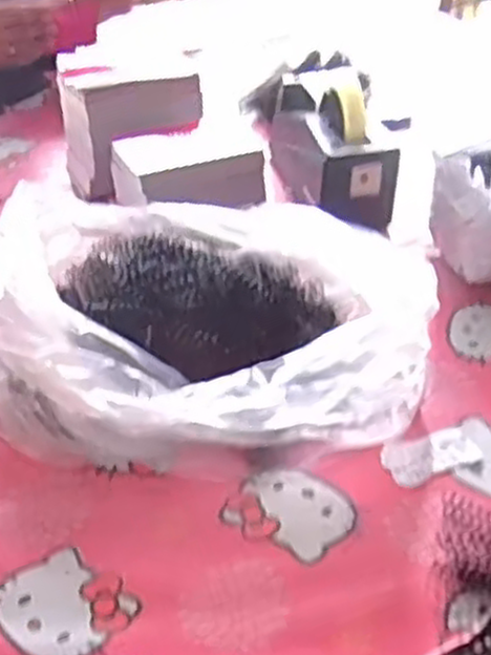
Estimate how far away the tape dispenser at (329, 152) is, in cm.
86.4
